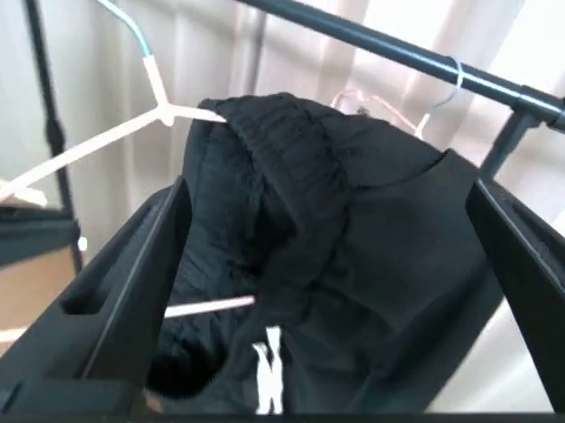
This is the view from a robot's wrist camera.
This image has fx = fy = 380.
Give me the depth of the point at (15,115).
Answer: I'd estimate 1.274 metres.
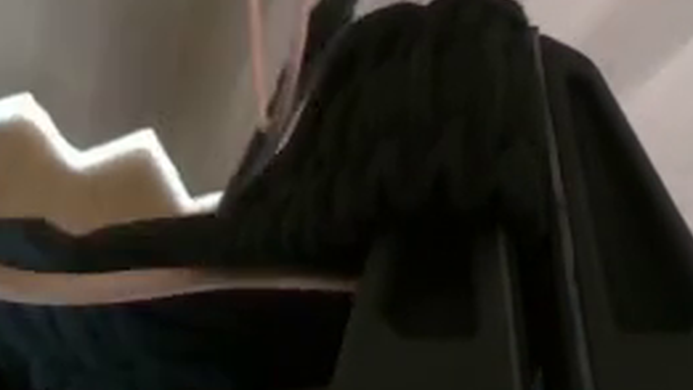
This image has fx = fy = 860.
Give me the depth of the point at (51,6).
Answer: I'd estimate 1.087 metres.
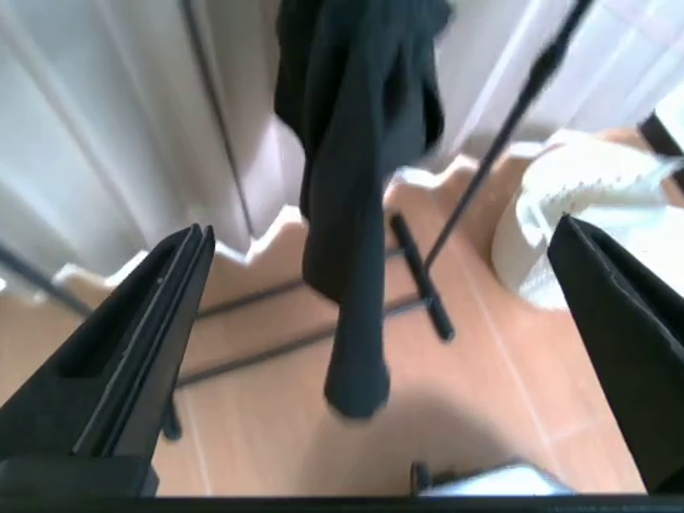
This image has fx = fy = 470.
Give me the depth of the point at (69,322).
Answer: I'd estimate 1.248 metres.
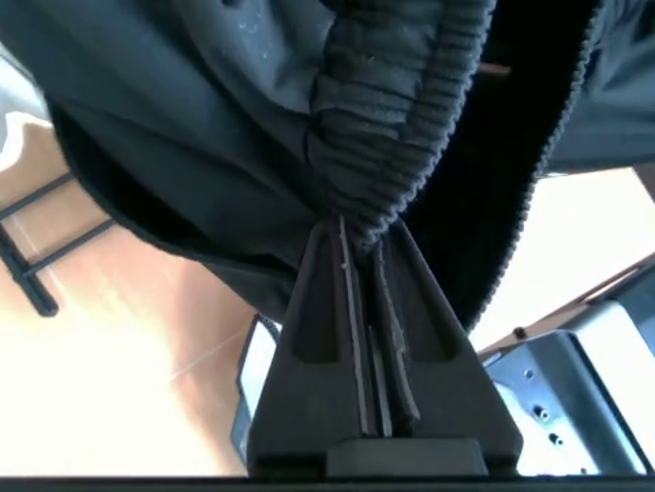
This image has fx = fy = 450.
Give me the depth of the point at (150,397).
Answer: I'd estimate 1.147 metres.
